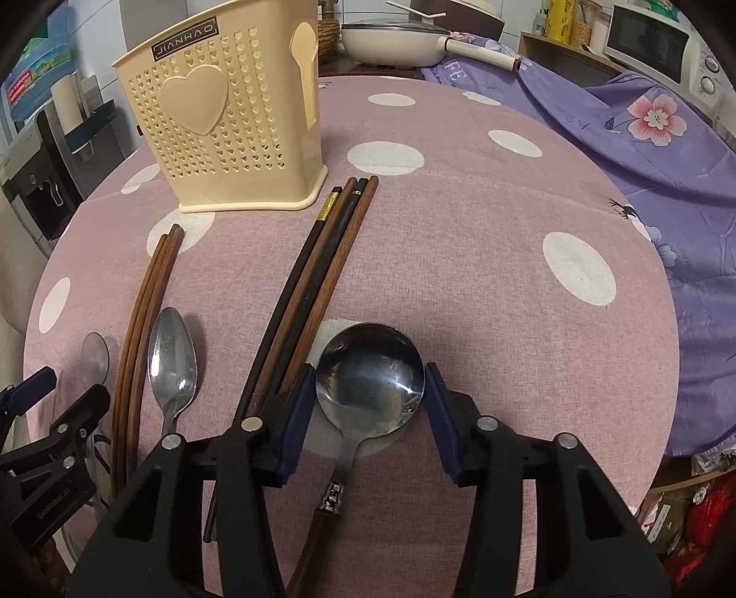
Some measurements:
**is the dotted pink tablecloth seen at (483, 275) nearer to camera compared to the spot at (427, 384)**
No

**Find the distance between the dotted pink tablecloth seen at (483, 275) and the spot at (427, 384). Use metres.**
0.087

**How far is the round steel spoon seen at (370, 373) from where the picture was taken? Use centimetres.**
10.7

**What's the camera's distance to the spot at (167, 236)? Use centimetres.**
18.1

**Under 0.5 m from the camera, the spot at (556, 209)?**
Yes

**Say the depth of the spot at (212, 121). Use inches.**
5.3

